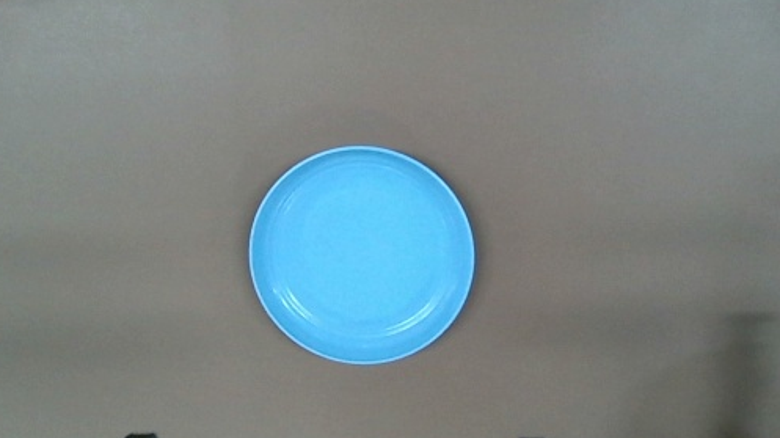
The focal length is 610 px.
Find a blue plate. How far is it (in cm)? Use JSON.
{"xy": [361, 255], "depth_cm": 55.5}
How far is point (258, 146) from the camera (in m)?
0.54
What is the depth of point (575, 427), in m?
0.59
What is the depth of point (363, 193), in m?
0.54
